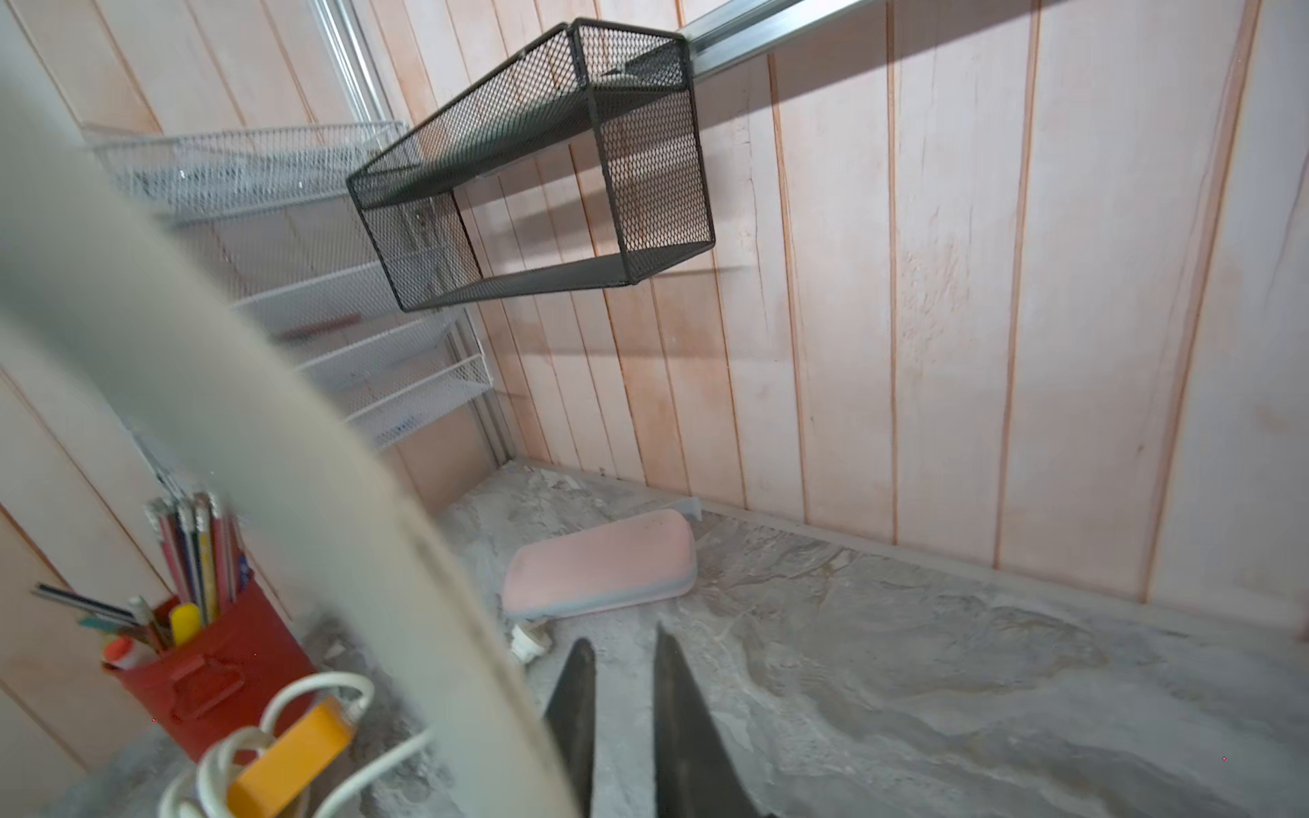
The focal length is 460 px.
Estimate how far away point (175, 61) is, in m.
0.458
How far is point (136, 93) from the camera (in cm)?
43.9
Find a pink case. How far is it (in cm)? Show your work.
Position in the image: (601, 574)
Edge pixels: (502, 588), (694, 547)
Apparent size = √((694 - 502)² + (588 - 547)²) = 196 px
Actual size ≈ 17.1 cm
Distance = focal length · actual size / apparent size = 460 · 17.1 / 196 = 40.1 cm
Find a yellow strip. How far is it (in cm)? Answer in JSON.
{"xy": [291, 758], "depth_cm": 28.4}
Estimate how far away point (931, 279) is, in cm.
32.0
